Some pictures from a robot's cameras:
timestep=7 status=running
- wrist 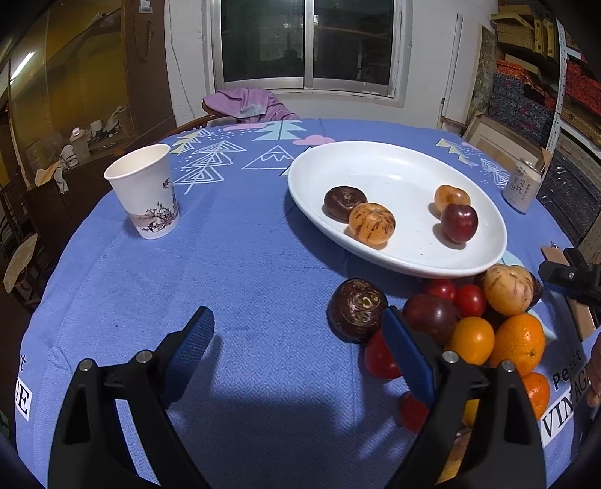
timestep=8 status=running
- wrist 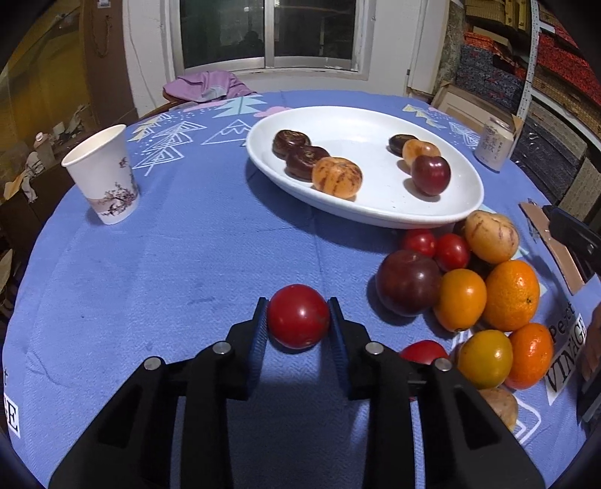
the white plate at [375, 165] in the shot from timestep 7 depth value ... 30.1 centimeters
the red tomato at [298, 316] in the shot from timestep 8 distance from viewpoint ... 10.0 centimeters
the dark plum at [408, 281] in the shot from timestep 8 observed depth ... 10.9 centimeters
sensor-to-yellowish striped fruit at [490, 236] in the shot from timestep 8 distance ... 11.3 centimeters
